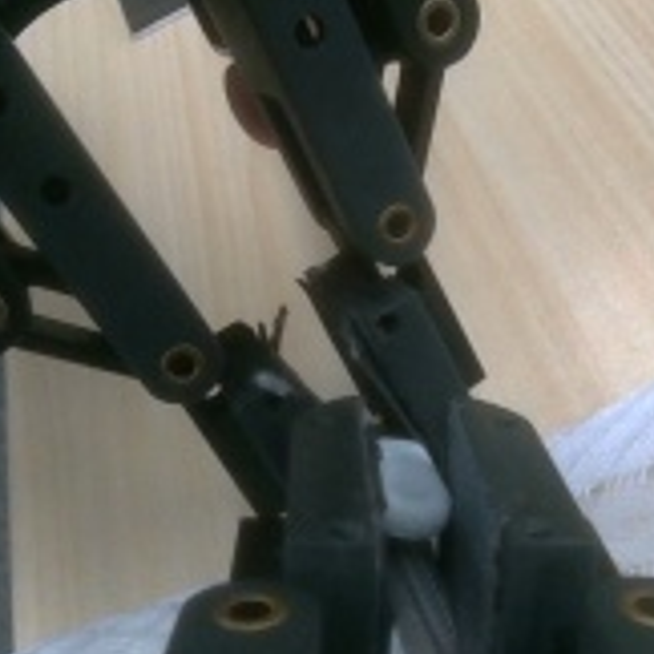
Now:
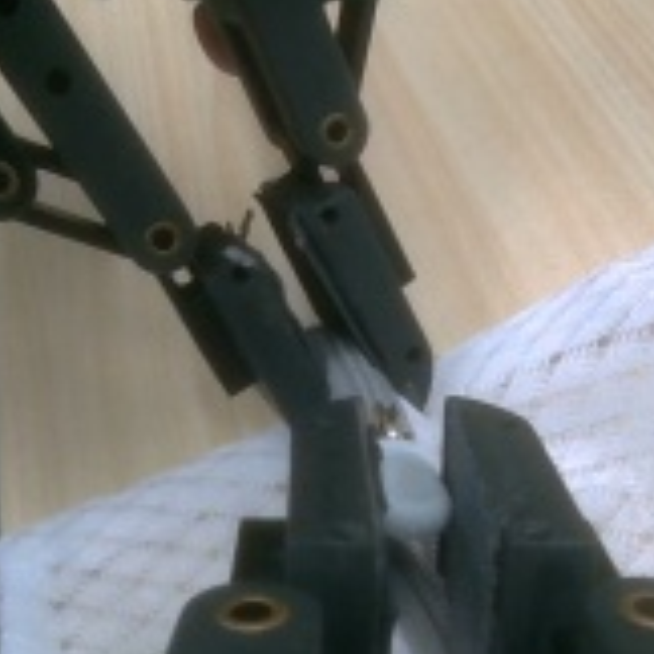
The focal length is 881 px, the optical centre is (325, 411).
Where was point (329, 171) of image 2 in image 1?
[387, 268]
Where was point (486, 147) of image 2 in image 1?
[553, 206]
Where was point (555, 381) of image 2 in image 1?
[643, 486]
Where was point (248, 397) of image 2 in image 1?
hidden
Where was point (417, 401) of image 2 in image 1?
hidden
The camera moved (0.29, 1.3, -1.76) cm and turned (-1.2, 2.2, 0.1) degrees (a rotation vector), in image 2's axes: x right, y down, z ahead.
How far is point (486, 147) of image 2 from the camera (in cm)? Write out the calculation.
Match in image 1: (553, 206)
Lens distortion: small
Corrected for the turn = (553, 206) rotated by (1.2, -2.2, -0.1) degrees = (518, 188)
Disparity in y = 188 − 147 = 41 px
Pixels from centre = 188 − 411 = -223 px
Depth = (focal length × move down − pixels from centre × move ahead) / disparity = (881 × 1.3 − (-223) × (-1.76)) / 41 = (1145.3 − 392.48) / 41 = 752.82 / 41 = 18.4 cm
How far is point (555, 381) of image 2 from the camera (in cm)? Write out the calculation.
Match in image 1: (643, 486)
Lens distortion: small
Corrected for the turn = (643, 486) rotated by (1.2, -2.2, -0.1) degrees = (605, 466)
Disparity in y = 466 − 381 = 85 px
Pixels from centre = 466 − 411 = 55 px
Depth = (focal length × move down − pixels from centre × move ahead) / disparity = (881 × 1.3 − 55 × (-1.76)) / 85 = (1145.3 − (-96.8)) / 85 = 1242.1 / 85 = 14.6 cm
